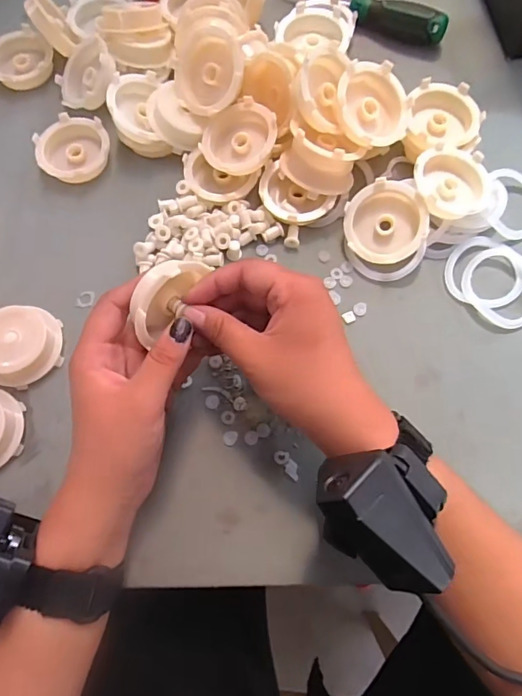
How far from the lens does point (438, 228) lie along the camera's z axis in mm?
348

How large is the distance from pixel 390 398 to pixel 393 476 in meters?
0.13

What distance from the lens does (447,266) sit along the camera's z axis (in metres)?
0.35

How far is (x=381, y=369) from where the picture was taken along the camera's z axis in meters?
0.33

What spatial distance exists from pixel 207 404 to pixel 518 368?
0.702 feet

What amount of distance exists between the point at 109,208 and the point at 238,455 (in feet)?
0.74

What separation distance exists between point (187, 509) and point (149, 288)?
14.5 cm

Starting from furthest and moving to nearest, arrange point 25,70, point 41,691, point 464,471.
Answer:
1. point 25,70
2. point 464,471
3. point 41,691

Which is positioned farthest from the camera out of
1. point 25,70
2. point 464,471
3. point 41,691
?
point 25,70

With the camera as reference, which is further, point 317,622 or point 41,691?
point 317,622

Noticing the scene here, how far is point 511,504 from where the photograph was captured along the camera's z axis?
0.981 feet

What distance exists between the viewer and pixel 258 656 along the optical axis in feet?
1.25

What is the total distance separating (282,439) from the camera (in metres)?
0.31

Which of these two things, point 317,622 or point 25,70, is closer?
point 25,70

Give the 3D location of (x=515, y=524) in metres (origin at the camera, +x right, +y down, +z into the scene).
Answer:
(0.160, 0.111, 0.296)

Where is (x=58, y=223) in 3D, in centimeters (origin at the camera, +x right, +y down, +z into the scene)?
(-16.1, -9.9, 37.5)

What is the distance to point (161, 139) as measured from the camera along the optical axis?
370mm

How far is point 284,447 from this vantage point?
31.1 cm

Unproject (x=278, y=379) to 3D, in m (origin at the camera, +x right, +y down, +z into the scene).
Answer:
(0.009, 0.016, 0.242)

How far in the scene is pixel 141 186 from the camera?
0.39 metres

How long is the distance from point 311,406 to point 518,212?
247mm

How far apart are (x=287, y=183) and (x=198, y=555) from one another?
27.1 cm

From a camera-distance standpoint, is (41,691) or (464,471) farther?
(464,471)
